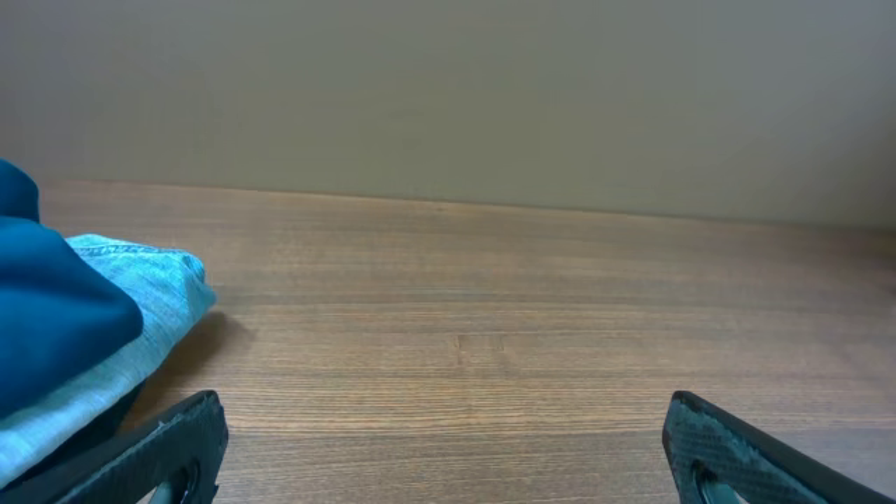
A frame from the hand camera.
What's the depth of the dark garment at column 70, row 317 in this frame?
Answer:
About 225mm from the camera.
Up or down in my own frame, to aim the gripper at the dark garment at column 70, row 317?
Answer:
Move the gripper down.
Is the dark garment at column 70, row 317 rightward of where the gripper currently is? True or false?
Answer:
false
